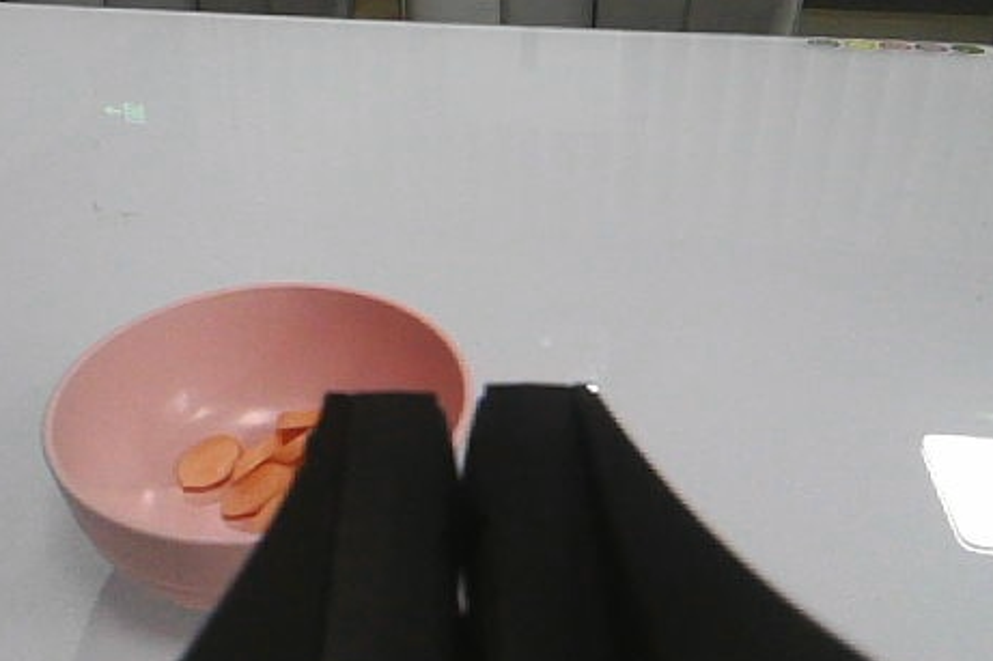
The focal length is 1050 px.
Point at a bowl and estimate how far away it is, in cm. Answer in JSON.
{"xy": [214, 364], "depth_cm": 38.6}
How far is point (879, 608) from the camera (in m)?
0.334
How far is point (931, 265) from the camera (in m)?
0.528
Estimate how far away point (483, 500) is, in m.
0.095
